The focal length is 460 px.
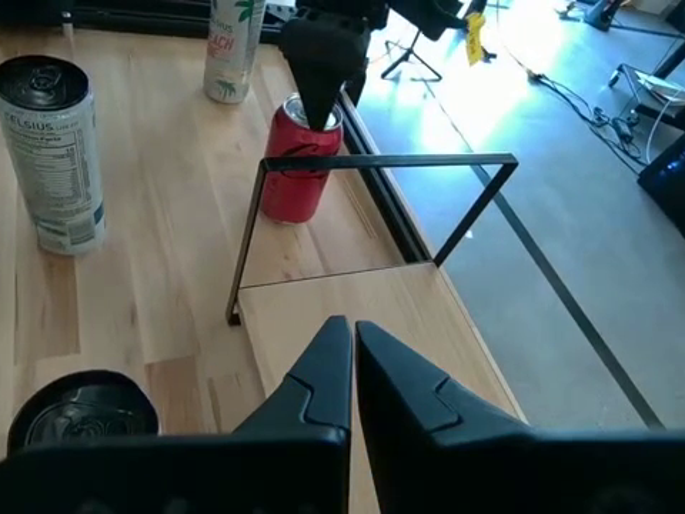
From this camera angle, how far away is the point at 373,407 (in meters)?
0.08

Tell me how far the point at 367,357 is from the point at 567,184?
103.90 inches

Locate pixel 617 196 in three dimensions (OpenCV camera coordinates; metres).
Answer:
(1.449, -0.321, 2.522)

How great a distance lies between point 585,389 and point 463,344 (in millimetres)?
1486

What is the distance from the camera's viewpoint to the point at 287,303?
37.5 centimetres

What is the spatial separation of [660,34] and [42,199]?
18.566 feet

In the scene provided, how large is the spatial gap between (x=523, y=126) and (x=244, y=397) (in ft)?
8.80

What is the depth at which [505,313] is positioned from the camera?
1.74 meters

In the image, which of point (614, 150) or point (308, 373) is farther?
point (614, 150)

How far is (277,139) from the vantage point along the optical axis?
1.365 ft

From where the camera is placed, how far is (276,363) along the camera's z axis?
342 millimetres

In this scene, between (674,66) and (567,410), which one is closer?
(567,410)

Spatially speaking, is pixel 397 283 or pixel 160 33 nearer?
pixel 397 283

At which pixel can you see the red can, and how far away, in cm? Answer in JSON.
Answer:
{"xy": [297, 192], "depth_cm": 45.1}

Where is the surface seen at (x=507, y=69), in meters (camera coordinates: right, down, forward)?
(1.069, -1.223, 3.074)

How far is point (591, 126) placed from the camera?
2.95 metres

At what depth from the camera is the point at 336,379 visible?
7.3 centimetres

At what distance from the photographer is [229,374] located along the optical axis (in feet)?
1.22
